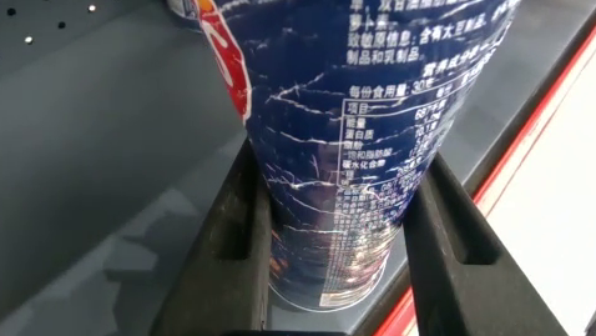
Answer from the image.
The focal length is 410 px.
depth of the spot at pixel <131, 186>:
24.9 centimetres
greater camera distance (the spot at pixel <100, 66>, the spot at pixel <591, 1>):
the spot at pixel <591, 1>
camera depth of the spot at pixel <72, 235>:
22.9 centimetres
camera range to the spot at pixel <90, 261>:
22.2 centimetres
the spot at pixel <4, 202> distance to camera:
23.3 centimetres
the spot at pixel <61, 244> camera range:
22.6 centimetres
